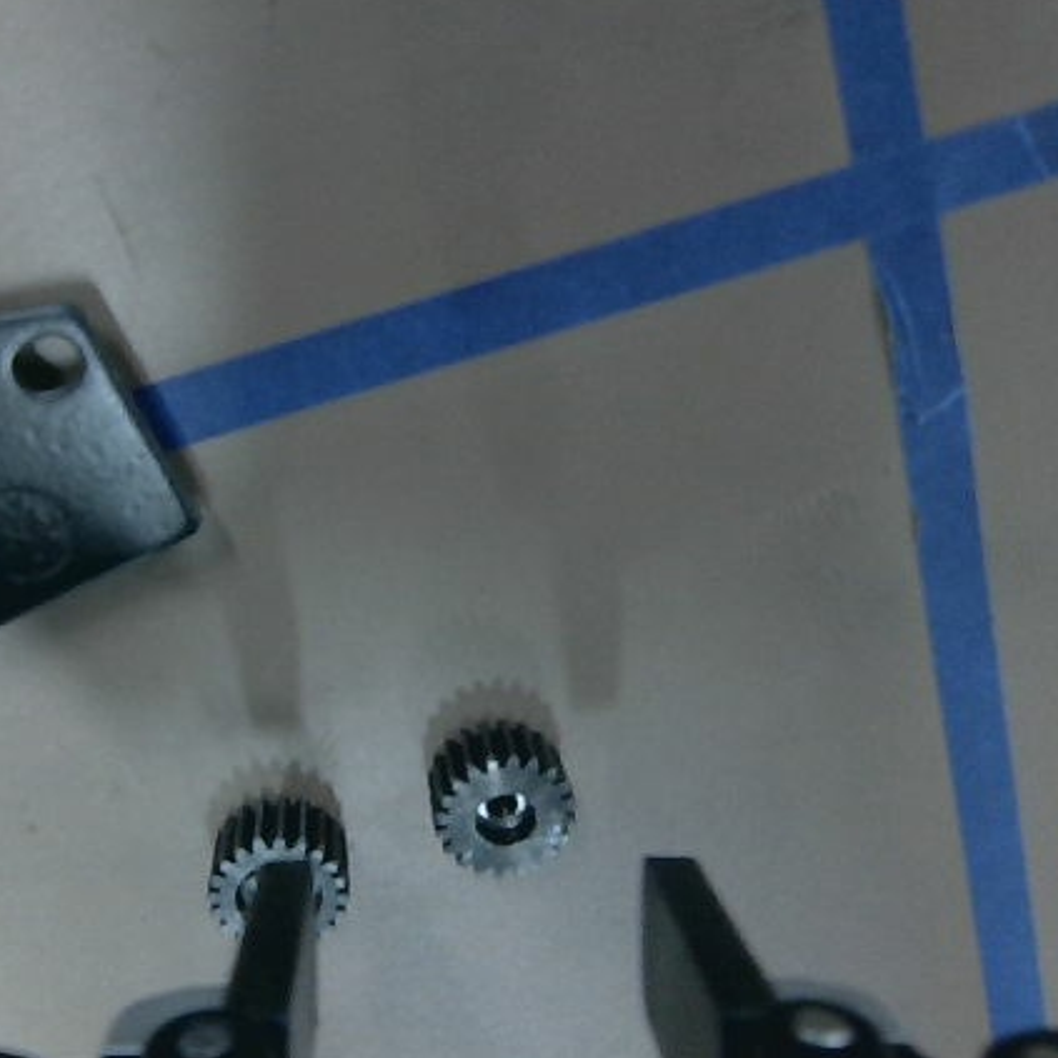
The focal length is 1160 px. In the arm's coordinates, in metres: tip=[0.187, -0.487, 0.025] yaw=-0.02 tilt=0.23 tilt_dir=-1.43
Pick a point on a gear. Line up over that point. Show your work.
Gear: pixel (498, 786)
Where the gripper would land: (461, 833)
Error right in the picture ~ 0.006 m
Error up in the picture ~ 0.009 m
Picture right, in the arm's axes = (cos(yaw), sin(yaw)) = (cos(-0.02), sin(-0.02)) = (1.000, -0.020)
Picture up, in the arm's axes = (-sin(yaw), cos(yaw)) = (0.020, 1.000)
Move = error right * picture right + error up * picture up = 0.006 * (1.000, -0.020) + 0.009 * (0.020, 1.000) = (0.006, 0.009) m
Target = tip + move = (0.187, -0.487) + (0.006, 0.009) = (0.193, -0.478) m
Distance to move = sqrt(0.006**2 + 0.009**2) = 0.011 m
Lined up before moving (within 0.02 m)? 0.011 < 0.02, so yes
